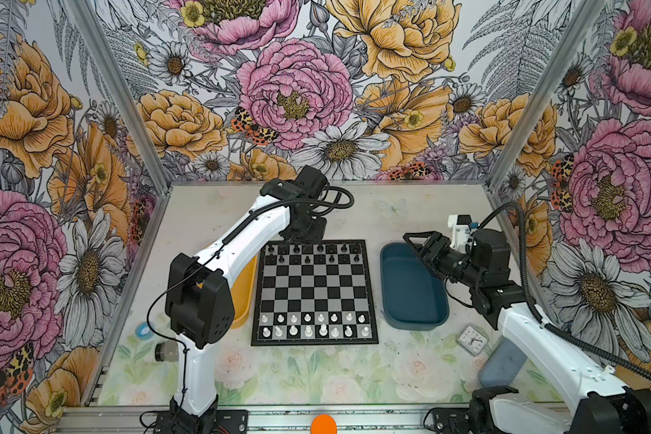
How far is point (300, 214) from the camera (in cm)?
65.9
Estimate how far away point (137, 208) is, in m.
1.11
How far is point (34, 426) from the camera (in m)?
0.70
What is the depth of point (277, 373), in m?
0.83
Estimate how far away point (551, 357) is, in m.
0.49
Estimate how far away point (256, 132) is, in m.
1.12
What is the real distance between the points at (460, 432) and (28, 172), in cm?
103.8
